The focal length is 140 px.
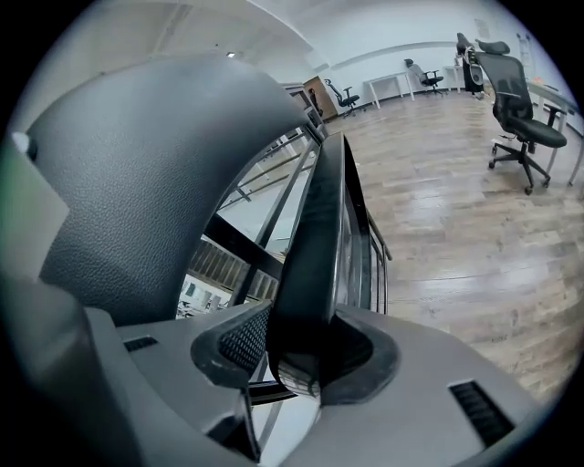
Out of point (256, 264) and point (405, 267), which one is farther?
point (405, 267)

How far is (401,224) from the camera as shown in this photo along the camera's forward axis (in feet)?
2.647

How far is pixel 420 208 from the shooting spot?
77.6 cm

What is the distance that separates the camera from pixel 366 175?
4.187 ft

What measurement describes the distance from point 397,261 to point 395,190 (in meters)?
0.646

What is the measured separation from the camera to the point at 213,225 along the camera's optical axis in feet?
0.999

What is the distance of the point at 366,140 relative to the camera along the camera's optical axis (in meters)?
1.723

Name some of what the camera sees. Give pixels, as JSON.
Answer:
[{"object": "flat black frame bar", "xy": [322, 219]}]

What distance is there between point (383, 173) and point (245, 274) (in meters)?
1.464

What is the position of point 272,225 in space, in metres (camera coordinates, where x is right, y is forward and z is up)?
(-0.075, 0.466, 0.031)

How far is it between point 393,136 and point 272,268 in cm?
227.8

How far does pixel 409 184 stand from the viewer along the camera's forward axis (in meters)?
0.923

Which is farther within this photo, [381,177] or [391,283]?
[381,177]

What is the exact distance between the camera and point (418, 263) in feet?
2.048

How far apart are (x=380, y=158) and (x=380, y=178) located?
40.4 cm

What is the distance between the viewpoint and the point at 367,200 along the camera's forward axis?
1.095 m

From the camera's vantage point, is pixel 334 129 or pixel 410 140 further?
pixel 334 129

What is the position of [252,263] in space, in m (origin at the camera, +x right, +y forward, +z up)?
(-0.122, 0.386, -0.082)
